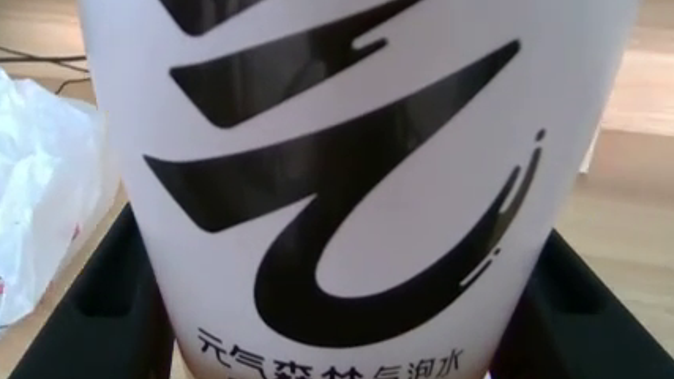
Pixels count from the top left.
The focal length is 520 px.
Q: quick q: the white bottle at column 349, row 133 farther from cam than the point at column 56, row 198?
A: no
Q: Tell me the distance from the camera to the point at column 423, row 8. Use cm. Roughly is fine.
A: 5
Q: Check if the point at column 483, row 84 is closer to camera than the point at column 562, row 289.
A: yes
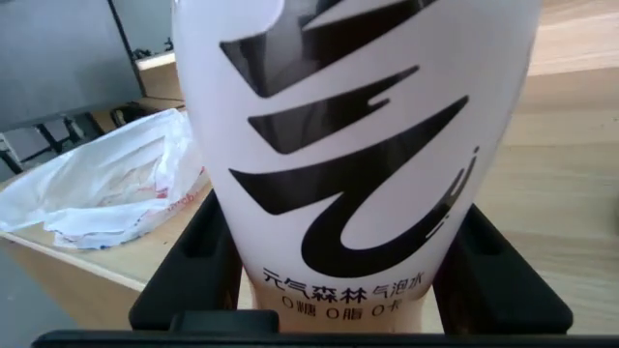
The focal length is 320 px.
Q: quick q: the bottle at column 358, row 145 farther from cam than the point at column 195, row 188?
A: no
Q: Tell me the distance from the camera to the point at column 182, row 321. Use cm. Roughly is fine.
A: 6
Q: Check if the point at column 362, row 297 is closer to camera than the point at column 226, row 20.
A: no
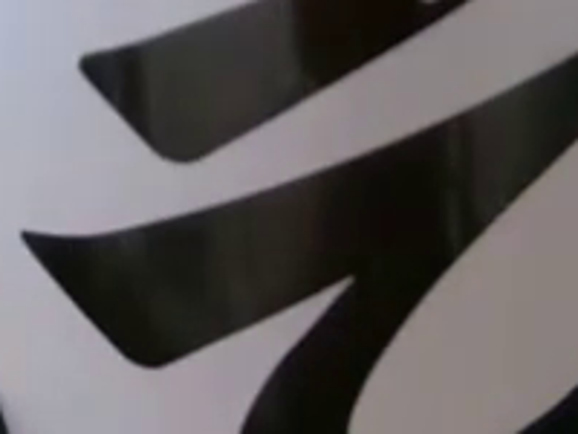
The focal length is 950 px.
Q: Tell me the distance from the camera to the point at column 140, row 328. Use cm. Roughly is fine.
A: 6
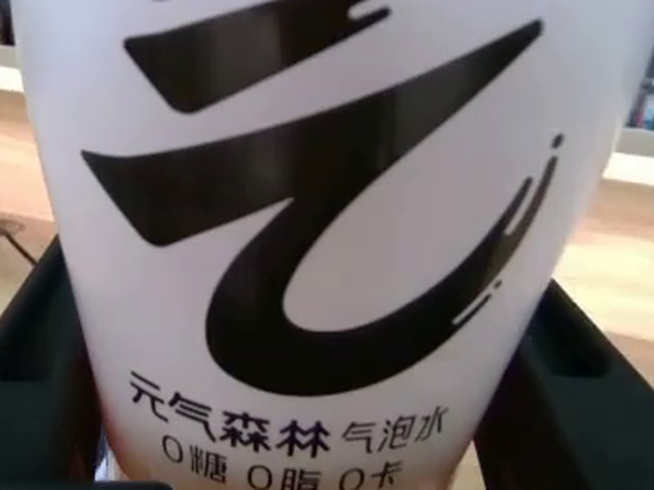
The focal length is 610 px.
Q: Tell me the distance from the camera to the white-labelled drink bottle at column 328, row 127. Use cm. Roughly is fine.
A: 5
